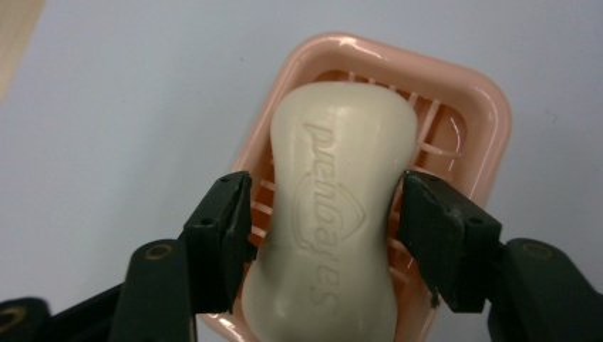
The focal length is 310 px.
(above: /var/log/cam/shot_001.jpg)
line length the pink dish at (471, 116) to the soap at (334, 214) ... 0.07 m.
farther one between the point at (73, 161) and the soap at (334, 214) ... The point at (73, 161).
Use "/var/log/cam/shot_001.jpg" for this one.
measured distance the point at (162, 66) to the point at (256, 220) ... 0.12 m.
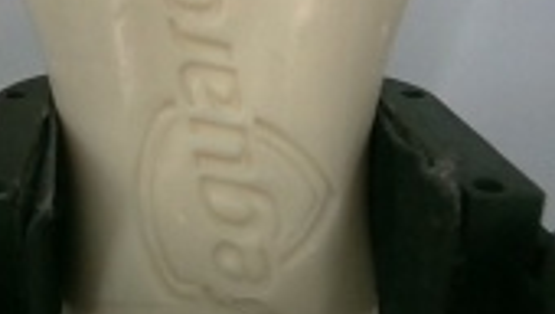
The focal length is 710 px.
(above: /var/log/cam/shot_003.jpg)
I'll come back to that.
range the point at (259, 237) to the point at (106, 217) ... 0.02 m.
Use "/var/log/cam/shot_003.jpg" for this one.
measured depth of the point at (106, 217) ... 0.08 m.
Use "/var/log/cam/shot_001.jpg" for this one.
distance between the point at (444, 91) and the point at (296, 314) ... 0.09 m.
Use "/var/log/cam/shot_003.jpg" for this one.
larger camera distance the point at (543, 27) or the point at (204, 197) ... The point at (543, 27).
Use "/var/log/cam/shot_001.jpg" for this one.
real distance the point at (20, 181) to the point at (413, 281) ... 0.23 m.
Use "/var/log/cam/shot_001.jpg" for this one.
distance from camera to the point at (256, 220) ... 0.12 m.
